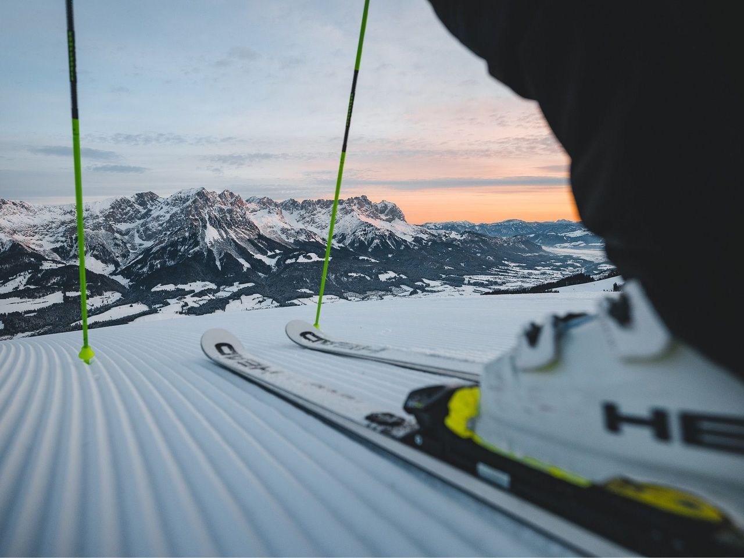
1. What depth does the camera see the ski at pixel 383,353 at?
The depth of the ski at pixel 383,353 is 112 cm.
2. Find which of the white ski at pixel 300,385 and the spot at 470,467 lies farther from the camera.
Of the white ski at pixel 300,385 and the spot at 470,467, the one farther from the camera is the white ski at pixel 300,385.
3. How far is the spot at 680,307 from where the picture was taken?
The spot at 680,307 is at a depth of 57 cm.
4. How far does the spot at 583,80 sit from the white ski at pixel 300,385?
The actual distance between the white ski at pixel 300,385 and the spot at 583,80 is close to 71 cm.
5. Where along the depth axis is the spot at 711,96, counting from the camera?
Seen from the camera, the spot at 711,96 lies at a depth of 56 cm.
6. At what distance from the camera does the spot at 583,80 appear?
Looking through the camera, the spot at 583,80 is about 58 cm away.
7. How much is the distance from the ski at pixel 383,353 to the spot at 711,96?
The spot at 711,96 lies at a distance from the ski at pixel 383,353 of about 80 cm.
